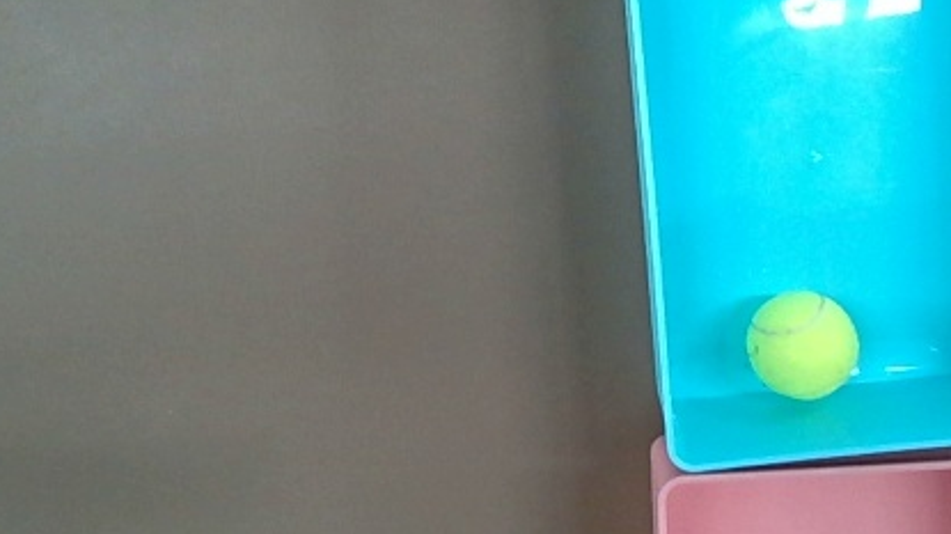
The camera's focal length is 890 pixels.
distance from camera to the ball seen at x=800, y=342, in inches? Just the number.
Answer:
21.5
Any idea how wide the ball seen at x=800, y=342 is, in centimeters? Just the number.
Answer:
6.8
